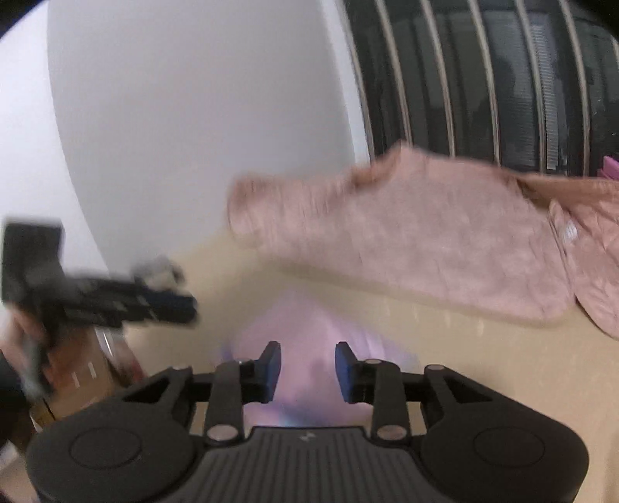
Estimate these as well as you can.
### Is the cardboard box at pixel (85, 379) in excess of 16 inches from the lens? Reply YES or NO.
YES

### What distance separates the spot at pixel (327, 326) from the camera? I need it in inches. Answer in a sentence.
Seen from the camera, the spot at pixel (327, 326) lies at a depth of 12.3 inches.

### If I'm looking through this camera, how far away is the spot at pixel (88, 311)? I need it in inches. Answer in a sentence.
The spot at pixel (88, 311) lies at roughly 6.3 inches from the camera.

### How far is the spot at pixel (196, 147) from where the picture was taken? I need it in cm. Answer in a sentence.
Relative to the camera, the spot at pixel (196, 147) sits at a depth of 57.8 centimeters.

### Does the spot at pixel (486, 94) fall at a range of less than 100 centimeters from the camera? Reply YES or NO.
YES

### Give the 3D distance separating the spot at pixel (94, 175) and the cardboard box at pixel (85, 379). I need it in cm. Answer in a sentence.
The cardboard box at pixel (85, 379) lies at a distance from the spot at pixel (94, 175) of about 56.1 centimeters.

